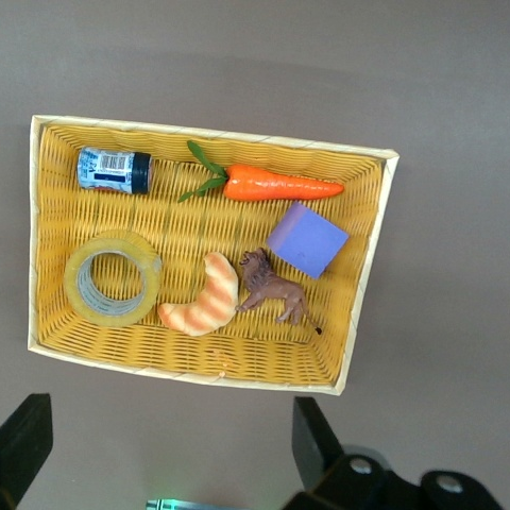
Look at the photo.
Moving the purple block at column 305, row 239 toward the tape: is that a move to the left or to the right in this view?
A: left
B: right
A: left
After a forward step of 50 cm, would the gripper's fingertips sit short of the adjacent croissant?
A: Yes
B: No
B: No
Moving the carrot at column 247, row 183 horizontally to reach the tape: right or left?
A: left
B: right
A: left
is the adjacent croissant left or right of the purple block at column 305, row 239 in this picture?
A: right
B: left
B: left
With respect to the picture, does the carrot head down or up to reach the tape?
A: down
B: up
A: down
